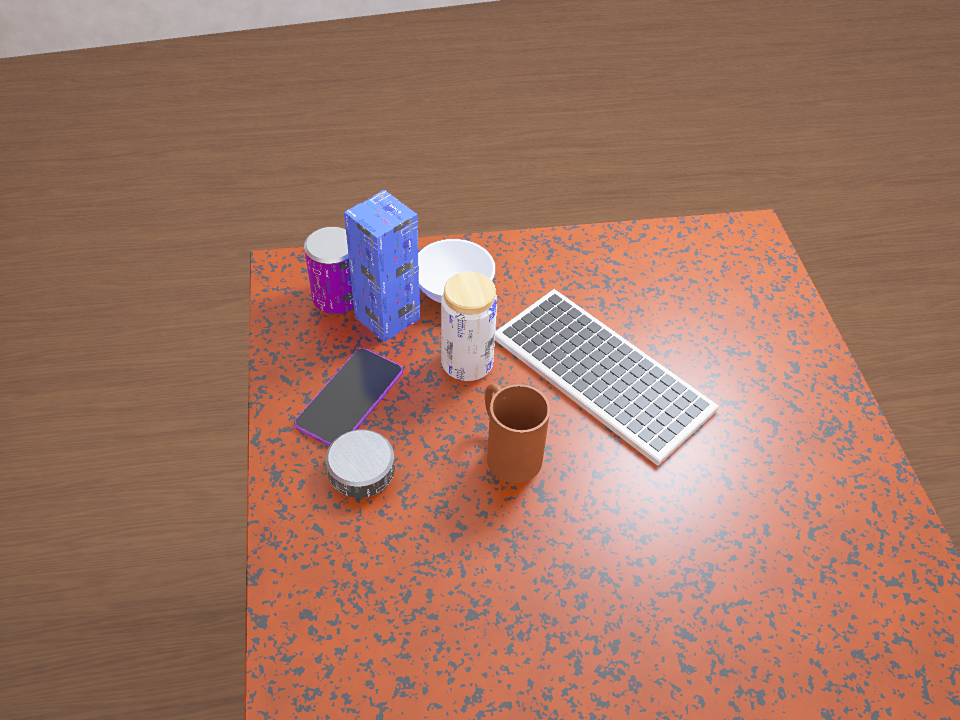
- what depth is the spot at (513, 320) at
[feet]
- Approximately 4.3 feet.
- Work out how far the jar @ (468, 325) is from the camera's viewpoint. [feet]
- Approximately 3.8 feet.
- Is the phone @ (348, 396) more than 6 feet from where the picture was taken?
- No.
